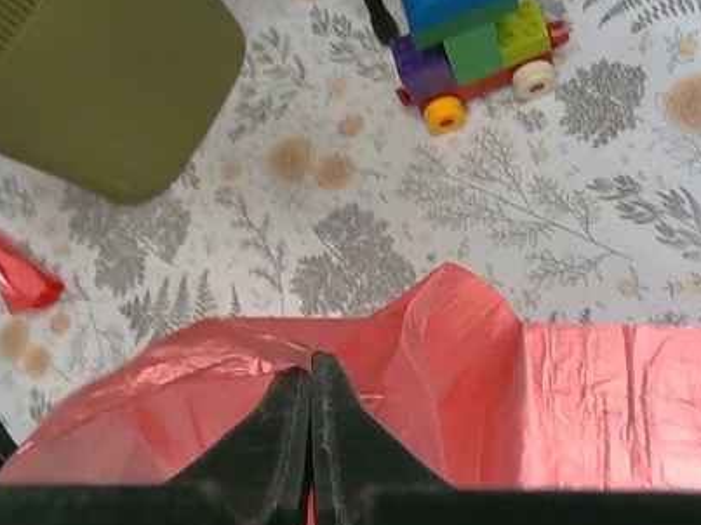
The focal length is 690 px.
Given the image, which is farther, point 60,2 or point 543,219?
point 543,219

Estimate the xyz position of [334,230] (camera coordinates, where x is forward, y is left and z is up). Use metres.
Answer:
(0.513, 0.012, 0.024)

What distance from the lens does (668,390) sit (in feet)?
1.327

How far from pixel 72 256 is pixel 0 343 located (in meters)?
0.105

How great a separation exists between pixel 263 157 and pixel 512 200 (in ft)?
0.668

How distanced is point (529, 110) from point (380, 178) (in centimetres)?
11.5

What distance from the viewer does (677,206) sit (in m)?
0.432

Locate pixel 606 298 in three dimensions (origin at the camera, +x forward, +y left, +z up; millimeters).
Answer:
(432, -159, -22)

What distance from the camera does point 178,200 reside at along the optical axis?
574 mm

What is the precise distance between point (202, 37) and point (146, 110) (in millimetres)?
75

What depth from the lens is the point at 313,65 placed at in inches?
22.13

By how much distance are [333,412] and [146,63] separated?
0.446 meters

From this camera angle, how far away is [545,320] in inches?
17.37

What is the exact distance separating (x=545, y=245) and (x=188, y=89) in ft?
0.981

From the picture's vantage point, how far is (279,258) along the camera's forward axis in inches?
20.61

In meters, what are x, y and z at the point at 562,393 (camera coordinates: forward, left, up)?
(0.425, -0.130, -0.081)

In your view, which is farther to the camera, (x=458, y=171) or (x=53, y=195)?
(x=53, y=195)

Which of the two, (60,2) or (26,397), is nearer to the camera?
(60,2)

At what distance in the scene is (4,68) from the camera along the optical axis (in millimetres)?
402

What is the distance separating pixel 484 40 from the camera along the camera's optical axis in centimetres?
43.3

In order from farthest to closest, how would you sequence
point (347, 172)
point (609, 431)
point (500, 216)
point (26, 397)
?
point (26, 397)
point (347, 172)
point (500, 216)
point (609, 431)

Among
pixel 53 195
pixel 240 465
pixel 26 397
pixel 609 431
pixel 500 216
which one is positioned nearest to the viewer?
pixel 240 465

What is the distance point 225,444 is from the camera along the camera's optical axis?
93 millimetres
